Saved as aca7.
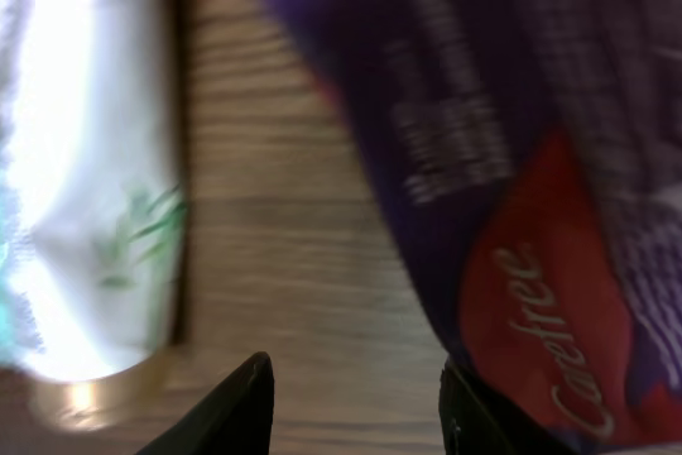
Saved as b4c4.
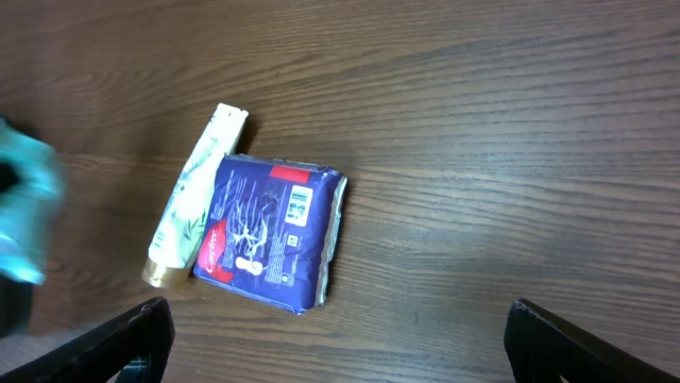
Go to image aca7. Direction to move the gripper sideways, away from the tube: right.
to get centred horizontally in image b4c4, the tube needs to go right.
